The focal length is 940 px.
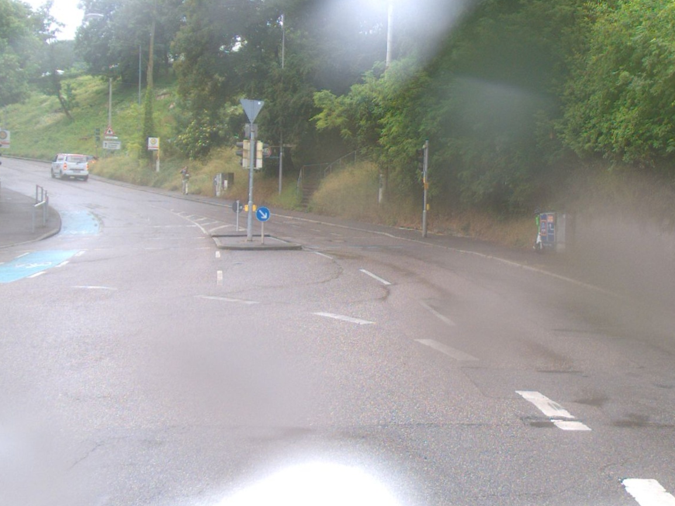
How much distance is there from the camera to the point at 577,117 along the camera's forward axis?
21.6m

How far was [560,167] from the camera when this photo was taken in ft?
86.7

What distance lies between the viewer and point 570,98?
2186cm

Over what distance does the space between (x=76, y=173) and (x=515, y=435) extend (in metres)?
71.0

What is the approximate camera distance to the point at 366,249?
28456 millimetres

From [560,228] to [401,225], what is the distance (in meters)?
12.5

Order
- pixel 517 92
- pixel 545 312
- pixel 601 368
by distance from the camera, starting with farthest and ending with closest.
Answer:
pixel 517 92 > pixel 545 312 > pixel 601 368

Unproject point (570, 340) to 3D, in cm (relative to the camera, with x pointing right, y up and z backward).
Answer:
(285, -102, -1141)

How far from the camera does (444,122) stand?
35394 mm

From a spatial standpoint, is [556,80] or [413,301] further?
[556,80]

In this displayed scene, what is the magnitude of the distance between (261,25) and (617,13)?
3630cm

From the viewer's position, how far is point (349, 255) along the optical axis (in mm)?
25920

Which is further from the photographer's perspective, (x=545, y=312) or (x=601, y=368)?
(x=545, y=312)

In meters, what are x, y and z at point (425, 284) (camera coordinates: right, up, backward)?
(1.72, -0.59, -18.43)

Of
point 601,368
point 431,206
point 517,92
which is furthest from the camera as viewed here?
point 431,206

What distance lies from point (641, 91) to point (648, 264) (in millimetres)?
4525

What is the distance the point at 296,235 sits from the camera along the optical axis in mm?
34758

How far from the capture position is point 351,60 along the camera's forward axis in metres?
53.0

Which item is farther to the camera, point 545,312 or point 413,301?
point 413,301

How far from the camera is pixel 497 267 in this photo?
22.8 metres

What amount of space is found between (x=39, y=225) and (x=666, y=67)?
24.5 m

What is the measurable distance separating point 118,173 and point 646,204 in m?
61.1

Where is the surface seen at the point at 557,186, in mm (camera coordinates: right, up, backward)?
(6337, 1823, -26787)
